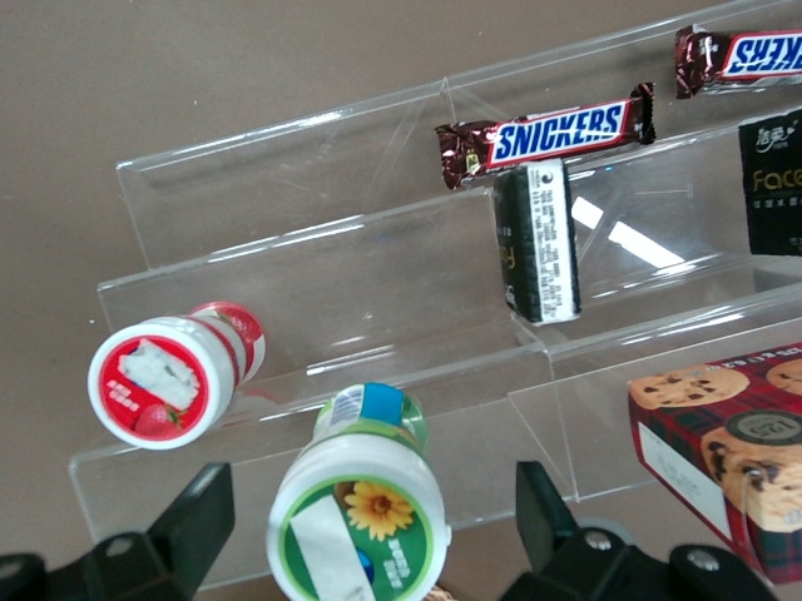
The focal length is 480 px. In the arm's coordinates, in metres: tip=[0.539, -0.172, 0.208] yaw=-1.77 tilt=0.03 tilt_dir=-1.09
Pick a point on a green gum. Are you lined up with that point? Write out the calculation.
Green gum: at (356, 525)
Where the gripper would land: (376, 467)
Offset right in the image: about -0.005 m
Offset up in the image: about -0.010 m
Image right, in the arm's axes = (cos(yaw), sin(yaw)) = (cos(-1.77), sin(-1.77)) = (-0.198, -0.980)
Image up, in the arm's axes = (-sin(yaw), cos(yaw)) = (0.980, -0.198)
Move = offset right * image right + offset up * image up = -0.005 * (-0.198, -0.980) + (-0.010) * (0.980, -0.198) = (-0.009, 0.007) m
Goal = tip + move = (0.539, -0.172) + (-0.009, 0.007) = (0.530, -0.165) m
Distance to move = sqrt((-0.009)^2 + 0.007^2) = 0.011 m
Lined up (within 0.02 m)? 0.011 < 0.02, so yes
